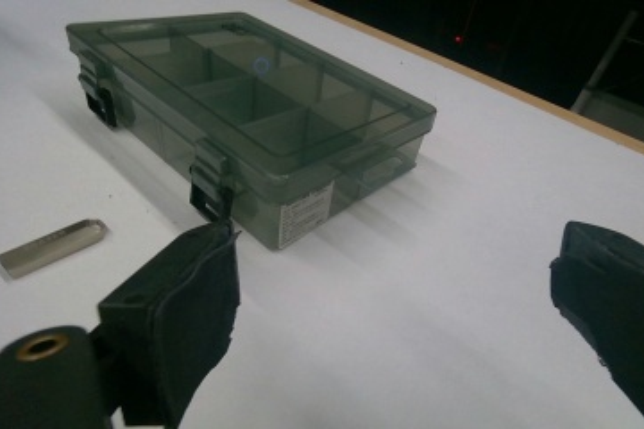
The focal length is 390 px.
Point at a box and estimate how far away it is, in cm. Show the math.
Position in the image: (288, 133)
Opposite edges: (69, 36), (375, 189)
Span in the image = sqrt((375 - 69)**2 + (189 - 36)**2) = 342 px
True span ~ 20.7 cm
Depth = focal length * true span / span in the image = 390 * 20.7 / 342 = 23.6 cm
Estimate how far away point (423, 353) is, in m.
0.17
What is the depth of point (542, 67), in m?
1.73
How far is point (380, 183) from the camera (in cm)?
24.3
